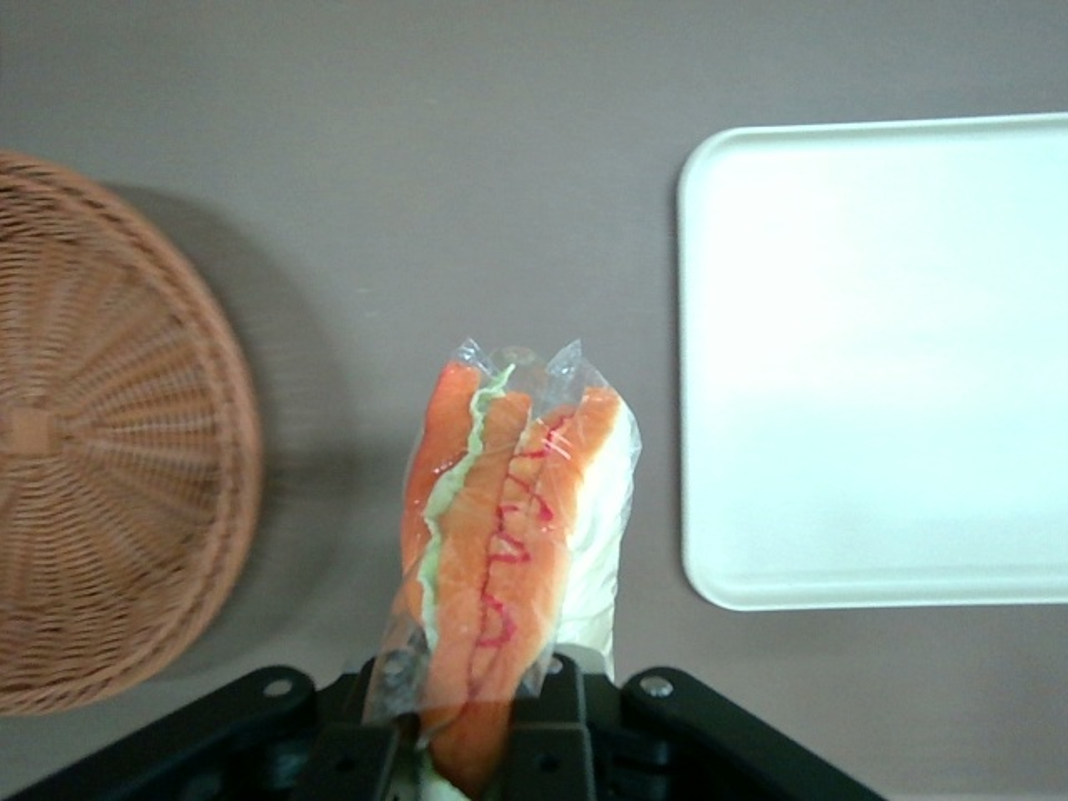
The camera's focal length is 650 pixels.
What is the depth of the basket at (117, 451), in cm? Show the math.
Actual span ≈ 24.3 cm
Edge pixels: (130, 207), (130, 685)
Span in pixels = 685 − 207 = 478 px
Depth = focal length × actual span / span in pixels = 650 × 24.3 / 478 = 33.0 cm
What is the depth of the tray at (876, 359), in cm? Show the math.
Actual span ≈ 27.0 cm
Edge pixels: (871, 124), (878, 607)
Span in pixels = √((878 − 871)² + (607 − 124)²) = 483 px
Depth = focal length × actual span / span in pixels = 650 × 27.0 / 483 = 36.3 cm
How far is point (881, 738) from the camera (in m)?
0.388
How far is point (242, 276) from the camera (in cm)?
36.6
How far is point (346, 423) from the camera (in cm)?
37.4
